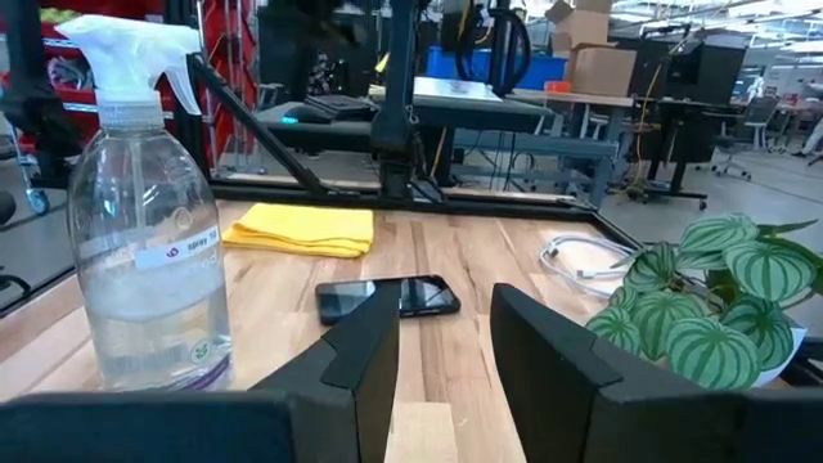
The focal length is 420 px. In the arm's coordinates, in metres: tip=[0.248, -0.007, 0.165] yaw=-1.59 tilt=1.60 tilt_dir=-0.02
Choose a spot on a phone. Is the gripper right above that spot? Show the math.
Phone: at (427, 296)
Going straight down, the gripper lands: below the image
Error right in the image ≈ 0.026 m
Error up in the image ≈ 0.315 m
Image right, in the arm's axes = (cos(yaw), sin(yaw)) = (cos(-1.59), sin(-1.59)) = (-0.019, -1.000)
Image up, in the arm's axes = (-sin(yaw), cos(yaw)) = (1.000, -0.019)
Move = error right · image right + error up · image up = 0.026 · (-0.019, -1.000) + 0.315 · (1.000, -0.019) = (0.315, -0.032) m
New position = tip + move = (0.248, -0.007) + (0.315, -0.032) = (0.563, -0.039) m
Length of the move = √(0.315² + (-0.032)²) = 0.317 m
Lined up (within 0.02 m)? 0.317 ≥ 0.02, so no
